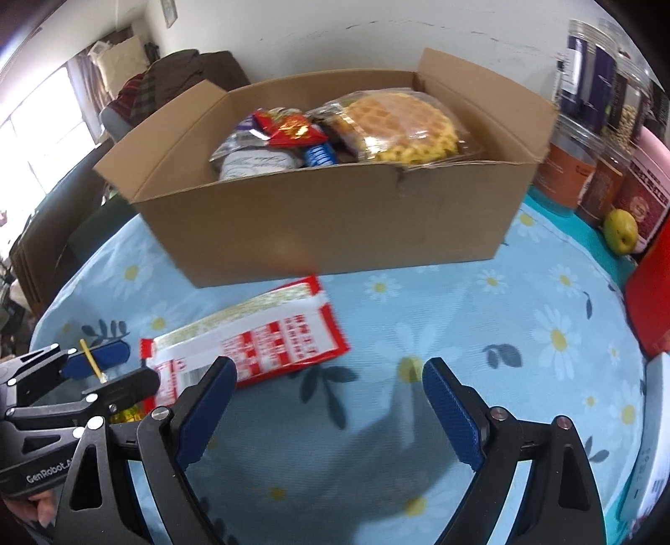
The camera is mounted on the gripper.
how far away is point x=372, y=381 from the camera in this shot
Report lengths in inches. The depth is 5 in.
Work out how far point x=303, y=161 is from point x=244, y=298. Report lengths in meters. About 0.13 m, straight-line.
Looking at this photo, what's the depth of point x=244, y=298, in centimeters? It's about 17 cm away.
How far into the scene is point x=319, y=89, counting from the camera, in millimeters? Estimated at 241 mm.
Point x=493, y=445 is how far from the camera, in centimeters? Around 5 cm.
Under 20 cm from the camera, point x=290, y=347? yes
